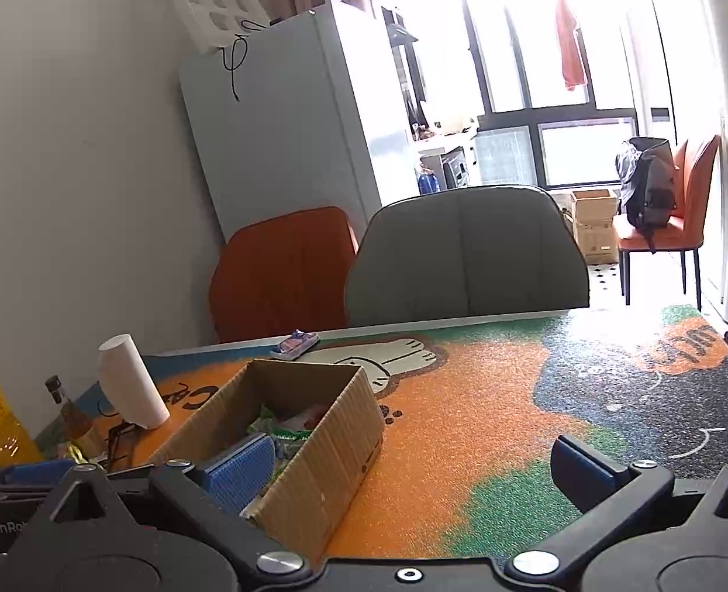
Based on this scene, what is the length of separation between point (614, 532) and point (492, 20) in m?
3.531

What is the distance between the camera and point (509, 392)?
0.484 metres

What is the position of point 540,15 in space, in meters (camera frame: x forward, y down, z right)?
(2.559, -2.129, 1.225)

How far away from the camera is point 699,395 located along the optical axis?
0.365 metres

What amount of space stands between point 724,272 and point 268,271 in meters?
1.964

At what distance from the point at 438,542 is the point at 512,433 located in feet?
0.496

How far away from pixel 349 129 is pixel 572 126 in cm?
254.1

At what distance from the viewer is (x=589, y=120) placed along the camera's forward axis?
2757 mm

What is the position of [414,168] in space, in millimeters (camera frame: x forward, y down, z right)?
(1500, -456, 171)

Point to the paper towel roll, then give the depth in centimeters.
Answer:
(130,382), 58.3 centimeters

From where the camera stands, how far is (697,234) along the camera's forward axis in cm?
151.0

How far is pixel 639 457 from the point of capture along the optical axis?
32.8cm

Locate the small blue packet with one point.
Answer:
(294,344)

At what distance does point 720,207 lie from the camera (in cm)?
149.8

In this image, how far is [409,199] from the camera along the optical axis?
0.900m

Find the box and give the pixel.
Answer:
[333,460]

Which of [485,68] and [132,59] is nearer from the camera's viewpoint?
[132,59]

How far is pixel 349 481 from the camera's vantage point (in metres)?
0.372

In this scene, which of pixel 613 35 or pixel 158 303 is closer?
pixel 158 303

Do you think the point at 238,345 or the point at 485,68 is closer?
the point at 238,345
